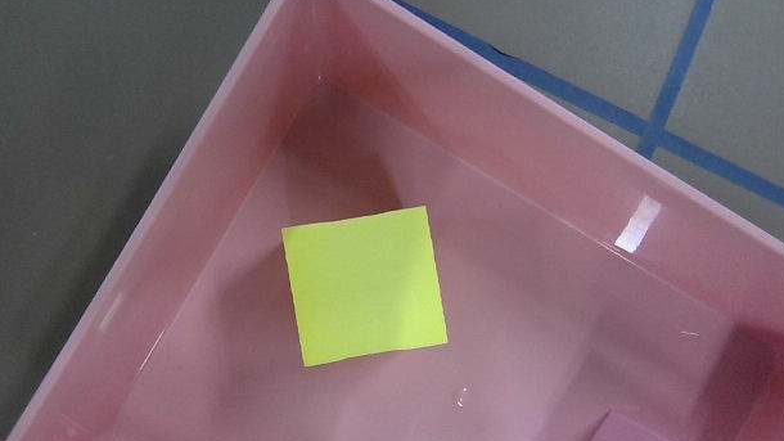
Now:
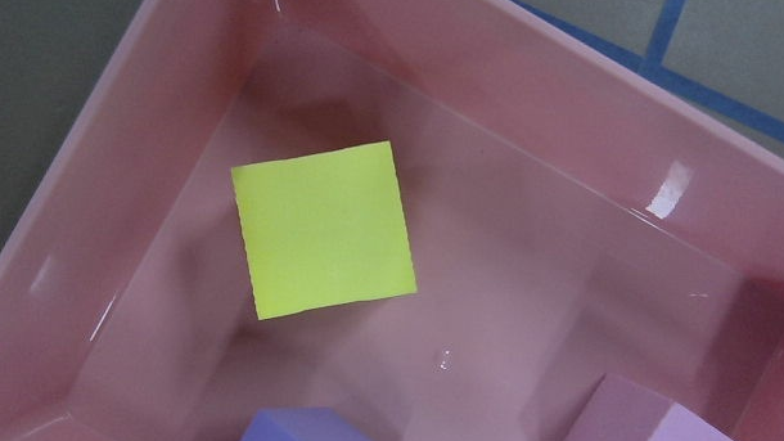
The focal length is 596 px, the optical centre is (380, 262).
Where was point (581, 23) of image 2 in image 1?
[593, 89]
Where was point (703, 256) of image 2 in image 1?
[699, 305]
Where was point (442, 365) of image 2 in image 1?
[460, 403]
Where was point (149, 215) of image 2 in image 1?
[196, 261]
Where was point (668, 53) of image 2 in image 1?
[671, 118]
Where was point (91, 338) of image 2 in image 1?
[136, 374]
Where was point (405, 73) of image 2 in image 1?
[433, 134]
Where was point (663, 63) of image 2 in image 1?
[666, 127]
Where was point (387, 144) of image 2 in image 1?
[423, 209]
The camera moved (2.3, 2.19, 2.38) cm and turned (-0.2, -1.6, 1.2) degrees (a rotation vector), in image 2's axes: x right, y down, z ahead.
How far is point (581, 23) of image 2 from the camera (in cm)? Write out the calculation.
Same point in image 1: (593, 89)
Lens distortion: small
Without the rotation = (593, 89) rotated by (0.2, 1.6, -1.2) degrees = (608, 80)
Shift in y = 80 - 23 = 57 px
Pixels from centre = 80 - 262 = -182 px
Depth = (focal length * move down - pixels from centre * move ahead) / shift = (596 * 2.19 - (-182) * 2.38) / 57 = (1305.24 - (-433.16)) / 57 = 1738.4 / 57 = 30.5 cm
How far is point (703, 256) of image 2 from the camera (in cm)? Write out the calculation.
Same point in image 1: (699, 305)
Lens distortion: small
Without the rotation = (699, 305) rotated by (0.2, 1.6, -1.2) degrees = (721, 297)
Shift in y = 297 - 256 = 41 px
Pixels from centre = 297 - 262 = 35 px
Depth = (focal length * move down - pixels from centre * move ahead) / shift = (596 * 2.19 - 35 * 2.38) / 41 = (1305.24 - 83.3) / 41 = 1221.94 / 41 = 29.8 cm
